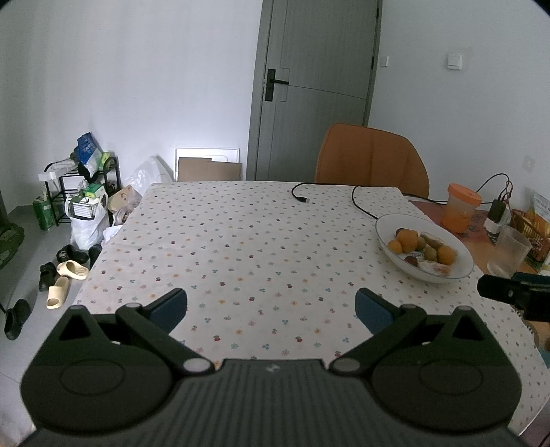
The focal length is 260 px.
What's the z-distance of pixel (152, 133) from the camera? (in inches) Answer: 61.4 inches or so.
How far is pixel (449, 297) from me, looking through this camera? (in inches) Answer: The camera is 12.8 inches from pixel (449, 297).
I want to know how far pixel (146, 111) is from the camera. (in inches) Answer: That's 58.1 inches.
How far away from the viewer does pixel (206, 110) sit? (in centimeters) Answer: Looks like 155.3 centimeters.
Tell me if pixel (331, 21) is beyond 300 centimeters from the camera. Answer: No.
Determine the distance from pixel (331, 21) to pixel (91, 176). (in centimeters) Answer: About 196.6 centimeters apart.
